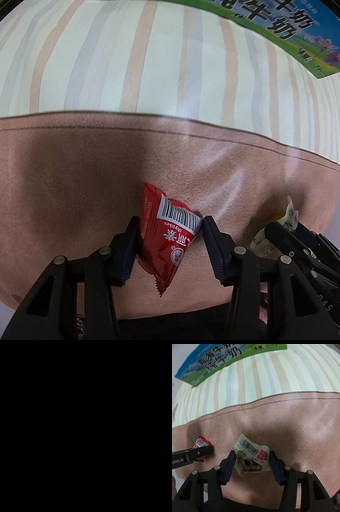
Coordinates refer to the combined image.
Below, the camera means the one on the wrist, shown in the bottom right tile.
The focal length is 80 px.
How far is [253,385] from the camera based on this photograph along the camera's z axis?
13.6 cm

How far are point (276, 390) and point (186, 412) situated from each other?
1.023ft

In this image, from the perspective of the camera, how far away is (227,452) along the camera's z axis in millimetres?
146

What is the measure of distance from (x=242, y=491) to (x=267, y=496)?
5.9 cm

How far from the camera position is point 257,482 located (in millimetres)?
130

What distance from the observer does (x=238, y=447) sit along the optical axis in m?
0.113

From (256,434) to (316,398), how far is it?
0.119m

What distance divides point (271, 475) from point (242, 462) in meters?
0.058

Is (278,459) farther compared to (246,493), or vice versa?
(246,493)

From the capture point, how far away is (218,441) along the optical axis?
154mm

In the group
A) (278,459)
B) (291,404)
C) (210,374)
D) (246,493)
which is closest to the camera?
(278,459)

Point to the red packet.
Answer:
(201, 443)

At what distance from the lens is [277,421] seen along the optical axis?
11.9cm

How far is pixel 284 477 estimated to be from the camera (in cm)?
6.3

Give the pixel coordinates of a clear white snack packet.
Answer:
[252,457]

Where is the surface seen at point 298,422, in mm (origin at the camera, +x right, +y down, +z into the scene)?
(65, -8, 107)

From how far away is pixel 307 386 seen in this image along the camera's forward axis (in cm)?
10.0

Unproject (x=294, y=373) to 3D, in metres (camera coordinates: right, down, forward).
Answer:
(0.071, -0.099, 0.107)

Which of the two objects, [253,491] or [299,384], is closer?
[299,384]
